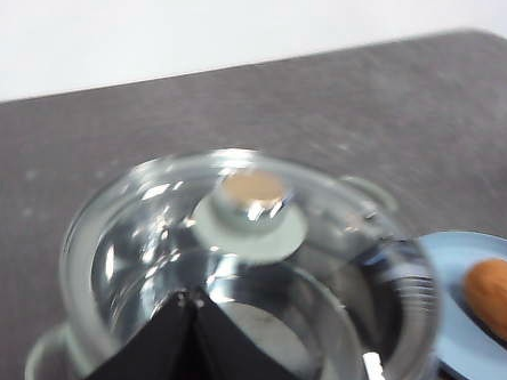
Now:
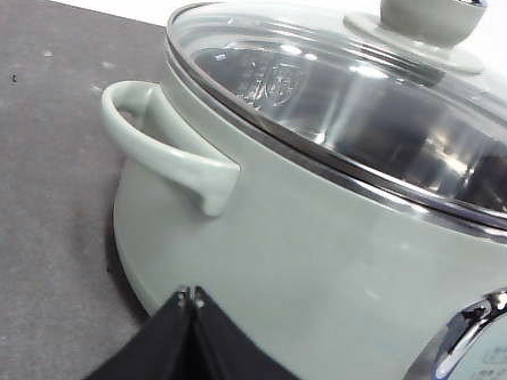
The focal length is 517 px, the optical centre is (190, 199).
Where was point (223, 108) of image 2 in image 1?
hidden
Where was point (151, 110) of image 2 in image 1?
[67, 352]
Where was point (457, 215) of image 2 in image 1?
out of view
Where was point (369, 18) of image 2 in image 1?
[211, 215]
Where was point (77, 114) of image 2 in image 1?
[18, 255]
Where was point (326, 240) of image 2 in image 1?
out of view
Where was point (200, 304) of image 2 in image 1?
on the gripper
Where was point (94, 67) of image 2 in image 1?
[19, 185]
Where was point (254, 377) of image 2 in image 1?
on the gripper
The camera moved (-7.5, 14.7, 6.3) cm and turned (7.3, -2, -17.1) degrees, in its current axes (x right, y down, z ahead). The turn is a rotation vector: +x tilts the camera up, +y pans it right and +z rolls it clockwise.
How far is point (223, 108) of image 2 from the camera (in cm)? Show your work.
Same point in image 1: hidden, so can't triangulate
Depth ≈ 20.7 cm
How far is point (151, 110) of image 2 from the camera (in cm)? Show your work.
Same point in image 1: (67, 352)
Lens distortion: small
Corrected for the turn = (67, 352) rotated by (-7.3, 2, 17.1) degrees = (30, 381)
Disparity in y = 381 - 110 = 271 px
Pixels from centre = 381 - 199 = 182 px
Depth = (focal length · move down - pixels from centre · move ahead) / disparity = (517 · 14.7 - 182 · 6.3) / 271 = (7599.9 - 1146.6) / 271 = 6453.3 / 271 = 23.8 cm
